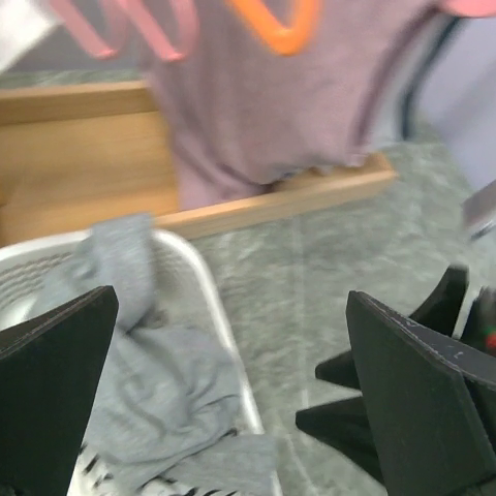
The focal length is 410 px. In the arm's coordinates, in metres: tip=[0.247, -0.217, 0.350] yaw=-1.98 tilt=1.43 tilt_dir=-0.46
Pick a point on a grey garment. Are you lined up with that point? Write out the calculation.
Grey garment: pixel (168, 400)
Where the gripper would land if lowered vertically: (158, 402)
Gap right in the image ≈ 0.008 m
Gap up in the image ≈ 0.002 m
Image right, in the arm's axes = (cos(yaw), sin(yaw)) = (cos(-1.98), sin(-1.98)) = (-0.398, -0.917)
Image up, in the arm's axes = (-sin(yaw), cos(yaw)) = (0.917, -0.398)
Move = gap right × image right + gap up × image up = 0.008 × (-0.398, -0.917) + 0.002 × (0.917, -0.398) = (-0.001, -0.008) m
Target = tip + move = (0.247, -0.217) + (-0.001, -0.008) = (0.246, -0.225) m
Length of the move = √((-0.001)² + (-0.008)²) = 0.008 m
Lined up (within 0.02 m)? 0.008 < 0.02, so yes
